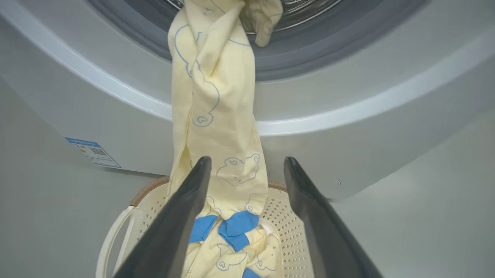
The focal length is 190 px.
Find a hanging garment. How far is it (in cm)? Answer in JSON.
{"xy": [216, 127], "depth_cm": 21.1}
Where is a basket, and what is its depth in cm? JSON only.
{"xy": [285, 224], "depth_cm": 36.8}
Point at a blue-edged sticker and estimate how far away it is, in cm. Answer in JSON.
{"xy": [92, 152], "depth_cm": 36.4}
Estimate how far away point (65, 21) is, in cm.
17.3
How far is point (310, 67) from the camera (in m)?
0.20
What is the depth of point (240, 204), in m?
0.37
